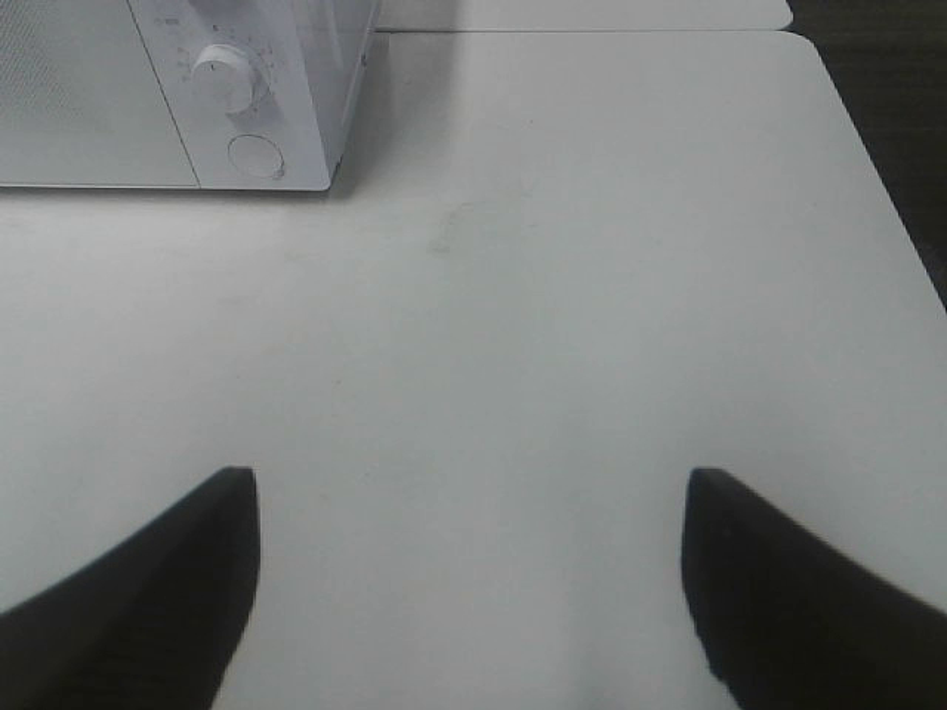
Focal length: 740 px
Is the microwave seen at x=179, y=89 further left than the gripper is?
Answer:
yes
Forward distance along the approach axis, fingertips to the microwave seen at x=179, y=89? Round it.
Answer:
39cm
